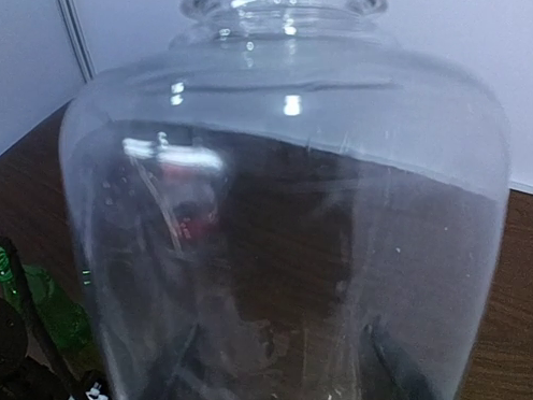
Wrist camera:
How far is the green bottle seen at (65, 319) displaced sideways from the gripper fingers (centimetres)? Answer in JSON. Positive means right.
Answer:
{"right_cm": -22}
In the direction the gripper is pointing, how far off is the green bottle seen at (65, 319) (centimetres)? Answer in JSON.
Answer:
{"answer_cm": 15}
